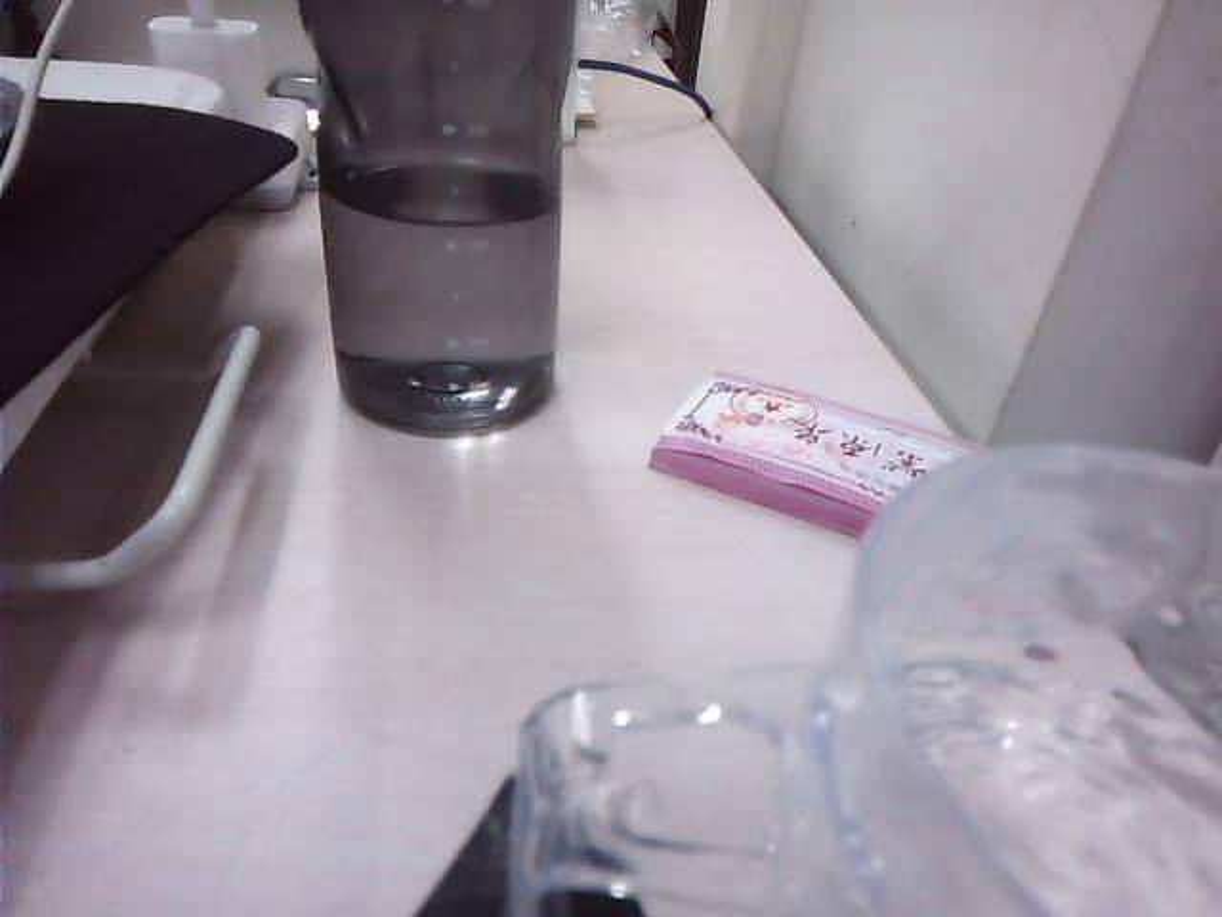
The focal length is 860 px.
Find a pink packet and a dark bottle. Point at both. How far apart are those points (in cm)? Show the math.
Pink packet: pixel (808, 457), depth ≈ 25.6 cm
Dark bottle: pixel (443, 90), depth ≈ 21.5 cm
Offset across the image ≈ 13.4 cm
Depth offset = 25.6 − 21.5 = 4.1 cm
Total distance = √(offset across the image² + depth offset²) = √(13.4² + 4.1²) = 14.0 cm
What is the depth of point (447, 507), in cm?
23.8
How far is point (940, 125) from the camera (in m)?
0.37
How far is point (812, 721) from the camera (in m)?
0.19
